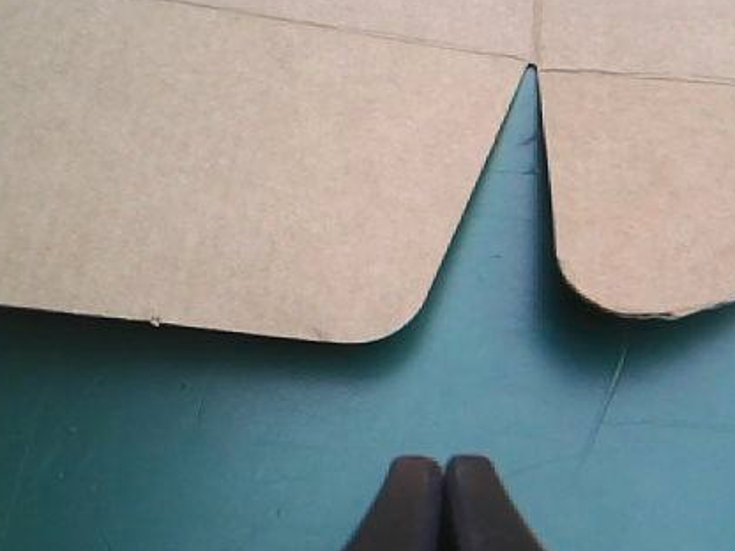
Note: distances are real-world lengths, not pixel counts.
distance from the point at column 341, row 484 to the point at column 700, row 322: 10 centimeters.
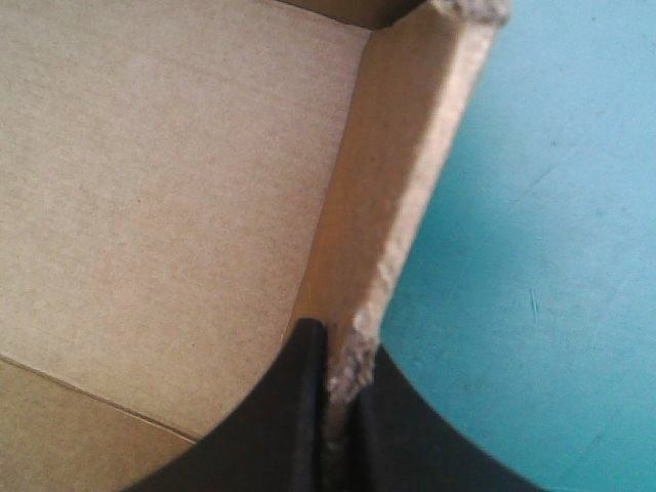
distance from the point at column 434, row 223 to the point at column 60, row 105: 15 centimeters.
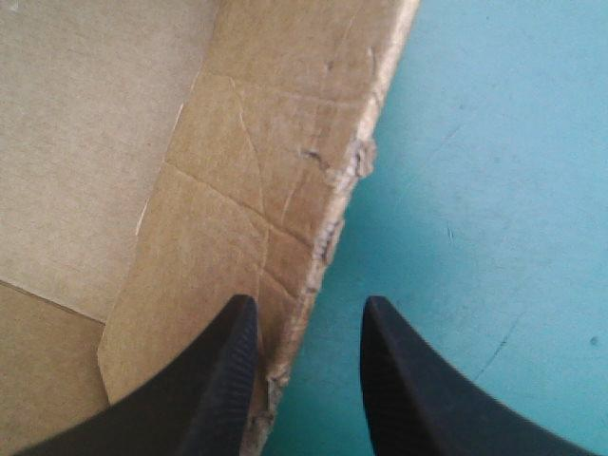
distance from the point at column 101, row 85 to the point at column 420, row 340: 20 centimeters.
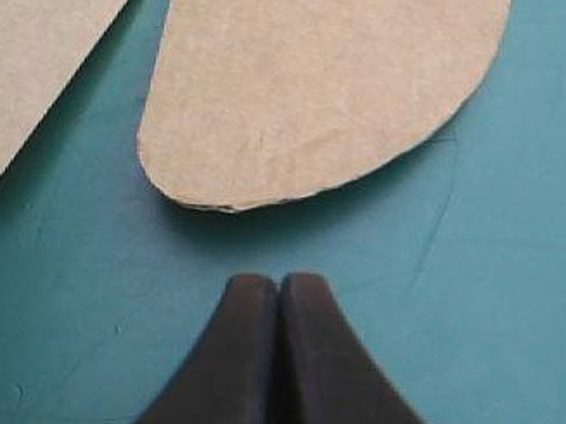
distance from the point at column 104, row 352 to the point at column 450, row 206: 9 centimeters.
